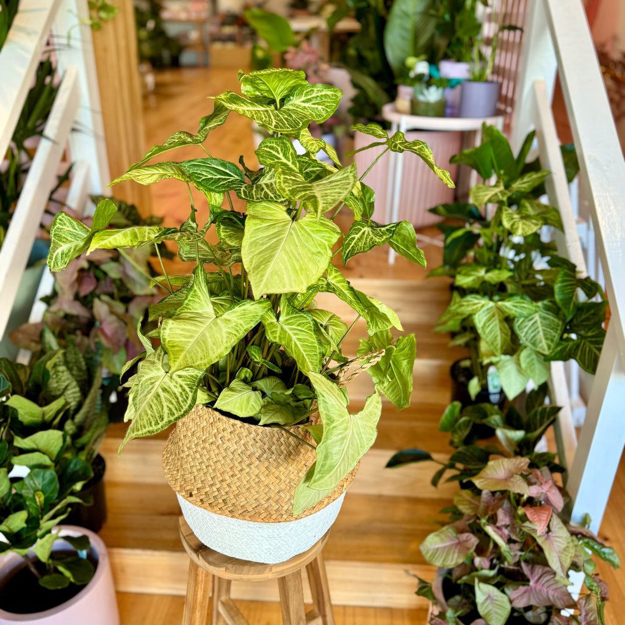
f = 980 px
Q: Distance of the woven seagrass basket seen at x=239, y=467 from the lens? Answer in m. Leave out the unit.
A: 1.32
Q: How far back from the lens is the black plastic nursery pot seen at x=97, y=497? Answer in m. Leave out the unit.
A: 2.04
Q: Which is further into the scene, the surface at x=425, y=373 or the surface at x=614, y=257?
A: surface at x=425, y=373
Q: Give an estimate of the distance between the woven seagrass basket seen at x=239, y=467 and the black plastic nursery pot seen at x=97, y=497. Answer in m. Leave out the unit.
A: 0.81
Q: Report the depth value at the surface at x=258, y=227. Answer in m. Leave out the unit.
A: 1.15
Q: How far does the surface at x=75, y=476 lie from the point of view of this shot? Answer in m. Leave out the unit.
A: 1.83
